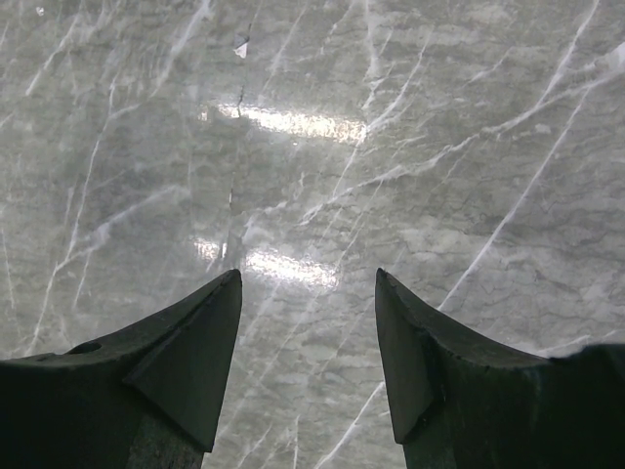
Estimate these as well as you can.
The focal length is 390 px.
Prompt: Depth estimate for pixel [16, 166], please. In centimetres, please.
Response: 33.1 centimetres

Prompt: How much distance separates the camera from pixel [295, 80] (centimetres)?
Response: 26.0 centimetres

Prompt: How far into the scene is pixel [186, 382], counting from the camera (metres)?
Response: 0.090 metres

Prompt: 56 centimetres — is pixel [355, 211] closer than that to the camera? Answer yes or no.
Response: yes

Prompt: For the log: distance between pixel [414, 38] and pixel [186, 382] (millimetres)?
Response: 234 millimetres

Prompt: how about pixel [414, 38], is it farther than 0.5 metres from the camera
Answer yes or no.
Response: no

